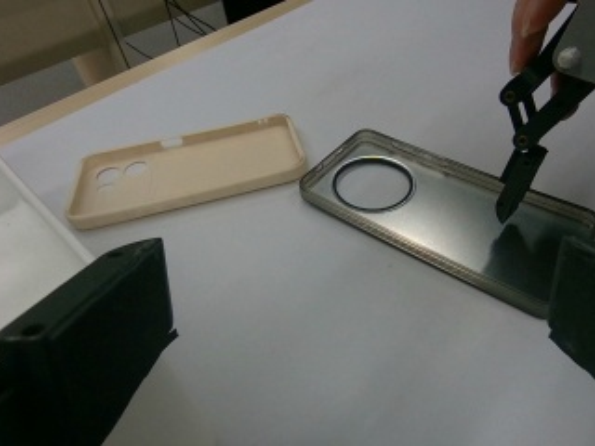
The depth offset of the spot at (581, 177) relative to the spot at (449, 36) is -18 centimetres.
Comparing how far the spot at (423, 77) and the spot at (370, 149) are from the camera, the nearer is the spot at (370, 149).
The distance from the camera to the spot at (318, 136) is 33 centimetres.
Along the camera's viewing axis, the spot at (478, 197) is 25 centimetres out.
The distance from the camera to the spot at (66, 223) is 29 centimetres.
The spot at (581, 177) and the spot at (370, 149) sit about 14 centimetres from each other.
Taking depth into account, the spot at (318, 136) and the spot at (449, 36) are 23 centimetres apart.
